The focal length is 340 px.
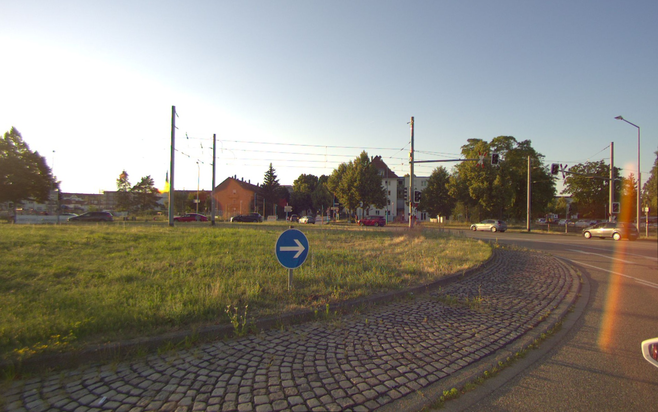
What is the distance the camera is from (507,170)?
47392mm

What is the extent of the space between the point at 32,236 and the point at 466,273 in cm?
1300

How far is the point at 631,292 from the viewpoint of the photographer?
257 inches

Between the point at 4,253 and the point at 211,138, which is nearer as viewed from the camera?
the point at 4,253

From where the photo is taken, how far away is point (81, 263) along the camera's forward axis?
6797 millimetres

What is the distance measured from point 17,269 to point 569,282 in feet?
35.0

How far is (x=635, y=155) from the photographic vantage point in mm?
30184

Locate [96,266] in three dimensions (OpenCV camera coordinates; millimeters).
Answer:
(-4337, 1026, 6229)

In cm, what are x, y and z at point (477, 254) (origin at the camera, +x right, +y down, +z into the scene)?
(434, 131, 1001)

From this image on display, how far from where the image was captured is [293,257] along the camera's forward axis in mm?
5264

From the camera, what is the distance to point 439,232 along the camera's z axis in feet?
62.8

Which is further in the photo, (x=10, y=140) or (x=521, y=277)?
(x=10, y=140)

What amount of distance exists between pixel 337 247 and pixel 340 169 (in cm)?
5890

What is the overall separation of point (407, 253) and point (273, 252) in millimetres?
5867

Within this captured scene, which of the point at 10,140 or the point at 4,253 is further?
the point at 10,140

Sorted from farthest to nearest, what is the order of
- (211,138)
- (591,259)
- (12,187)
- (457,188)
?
(12,187)
(457,188)
(211,138)
(591,259)

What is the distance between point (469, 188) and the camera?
1753 inches

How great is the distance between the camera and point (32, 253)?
8077 millimetres

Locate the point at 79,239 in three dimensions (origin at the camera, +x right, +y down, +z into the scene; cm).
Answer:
(-773, 90, 1037)

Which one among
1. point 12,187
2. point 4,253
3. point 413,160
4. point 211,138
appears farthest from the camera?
point 12,187

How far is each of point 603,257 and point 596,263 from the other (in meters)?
2.46

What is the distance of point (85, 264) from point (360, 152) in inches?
2139

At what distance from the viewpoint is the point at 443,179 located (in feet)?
195
